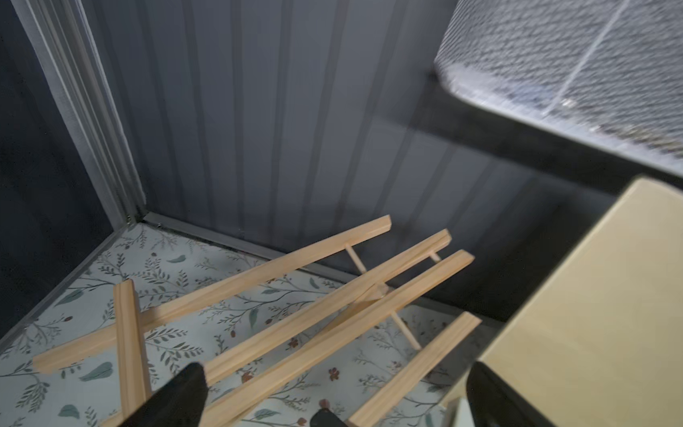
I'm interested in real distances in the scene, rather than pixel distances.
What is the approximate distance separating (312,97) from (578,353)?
14.93 inches

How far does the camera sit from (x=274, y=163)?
0.400 m

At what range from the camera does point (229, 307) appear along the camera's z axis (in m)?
0.402

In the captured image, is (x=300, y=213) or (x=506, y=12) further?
(x=300, y=213)

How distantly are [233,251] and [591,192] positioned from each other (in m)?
0.530

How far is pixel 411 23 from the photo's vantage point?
0.276 m

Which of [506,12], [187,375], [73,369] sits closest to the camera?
[187,375]

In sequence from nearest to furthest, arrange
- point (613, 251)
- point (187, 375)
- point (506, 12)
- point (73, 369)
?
point (187, 375), point (506, 12), point (613, 251), point (73, 369)

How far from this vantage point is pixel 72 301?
0.354 metres

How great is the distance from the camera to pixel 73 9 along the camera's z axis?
30.9 centimetres

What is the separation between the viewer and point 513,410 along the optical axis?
71mm

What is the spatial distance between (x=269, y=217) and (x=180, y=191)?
0.533 feet

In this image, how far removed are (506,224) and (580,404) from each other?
0.688 feet

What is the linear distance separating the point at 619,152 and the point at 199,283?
49.4cm

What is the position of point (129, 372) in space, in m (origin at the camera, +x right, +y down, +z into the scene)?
(-0.143, 0.100, 0.173)

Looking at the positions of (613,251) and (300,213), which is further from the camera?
(300,213)

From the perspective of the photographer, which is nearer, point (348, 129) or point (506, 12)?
point (506, 12)

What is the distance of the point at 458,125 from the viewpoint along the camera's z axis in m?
0.329

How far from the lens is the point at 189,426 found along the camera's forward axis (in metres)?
0.082

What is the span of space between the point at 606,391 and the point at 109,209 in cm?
71.9

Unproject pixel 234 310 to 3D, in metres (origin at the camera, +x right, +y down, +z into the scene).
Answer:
(-0.163, 0.139, 0.400)

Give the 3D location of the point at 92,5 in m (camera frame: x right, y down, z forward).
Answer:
(-0.287, -0.225, 0.310)

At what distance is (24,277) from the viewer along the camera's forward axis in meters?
0.358
